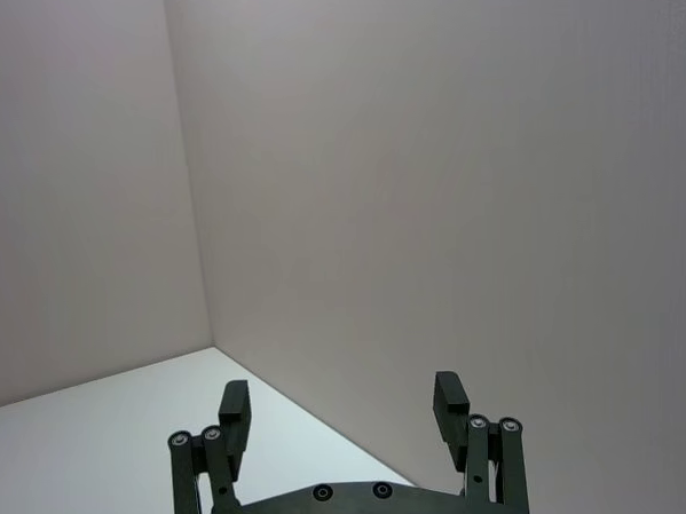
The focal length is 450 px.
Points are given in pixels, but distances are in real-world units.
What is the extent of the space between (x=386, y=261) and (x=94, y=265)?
1.941 ft

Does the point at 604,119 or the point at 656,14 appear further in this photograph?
the point at 604,119

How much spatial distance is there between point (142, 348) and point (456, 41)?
2.535 feet

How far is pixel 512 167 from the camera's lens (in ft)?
1.042

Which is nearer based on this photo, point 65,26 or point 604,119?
point 604,119

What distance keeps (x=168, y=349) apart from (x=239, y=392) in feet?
2.639

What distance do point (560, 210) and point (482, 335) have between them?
12.1 cm

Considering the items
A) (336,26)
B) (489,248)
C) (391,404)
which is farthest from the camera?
(391,404)

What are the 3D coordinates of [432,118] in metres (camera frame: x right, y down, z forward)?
(0.072, -0.112, 0.367)

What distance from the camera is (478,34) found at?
1.051 ft

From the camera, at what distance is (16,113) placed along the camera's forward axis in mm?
694

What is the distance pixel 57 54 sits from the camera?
0.718 metres

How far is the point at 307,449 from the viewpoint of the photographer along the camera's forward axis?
549mm

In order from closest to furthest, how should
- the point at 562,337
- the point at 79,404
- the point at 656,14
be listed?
the point at 656,14
the point at 562,337
the point at 79,404

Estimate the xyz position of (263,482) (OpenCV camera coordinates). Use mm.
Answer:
(-88, 250, 494)

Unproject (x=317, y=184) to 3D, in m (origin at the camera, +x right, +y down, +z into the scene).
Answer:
(-0.029, -0.082, 0.515)

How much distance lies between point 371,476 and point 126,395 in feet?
1.492

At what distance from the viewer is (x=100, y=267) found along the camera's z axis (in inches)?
31.18

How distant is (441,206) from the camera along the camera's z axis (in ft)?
1.233

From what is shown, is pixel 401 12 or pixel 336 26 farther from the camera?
pixel 336 26

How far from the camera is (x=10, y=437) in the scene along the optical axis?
0.635 m

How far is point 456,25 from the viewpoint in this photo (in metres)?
0.333

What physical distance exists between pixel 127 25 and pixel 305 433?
73.8cm
